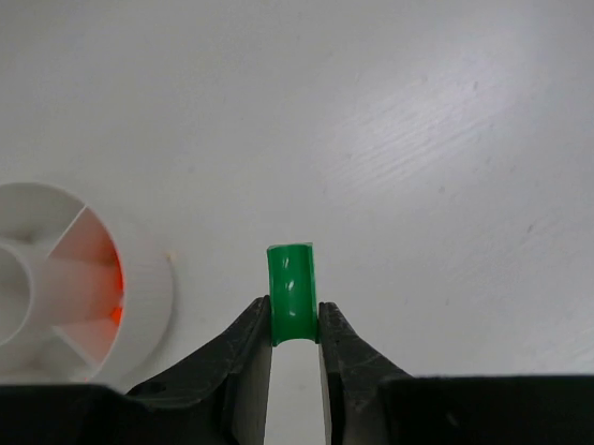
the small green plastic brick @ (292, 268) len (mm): 32
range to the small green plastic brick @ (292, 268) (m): 0.15
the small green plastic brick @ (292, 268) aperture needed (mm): 15
